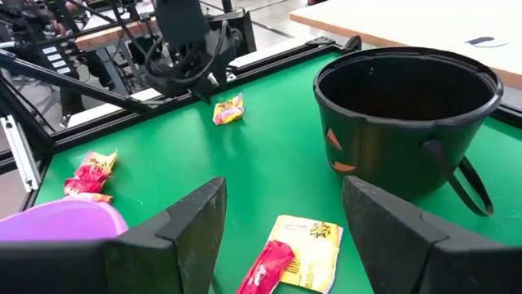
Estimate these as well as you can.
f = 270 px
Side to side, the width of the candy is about 6.6 cm.
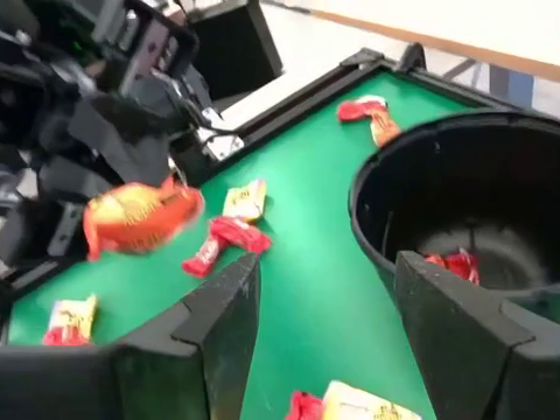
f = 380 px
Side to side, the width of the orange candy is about 3.1 cm.
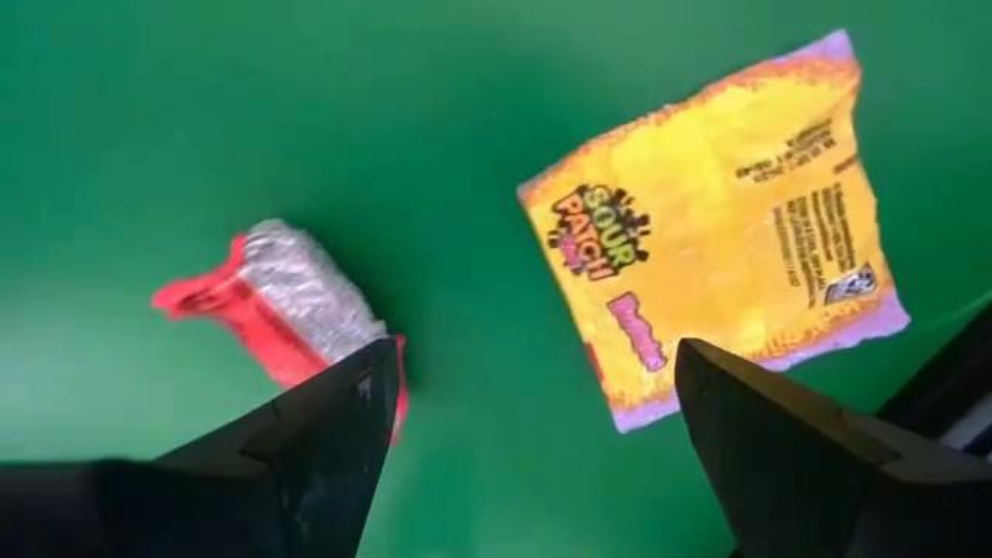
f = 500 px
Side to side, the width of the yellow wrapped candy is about 7.6 cm.
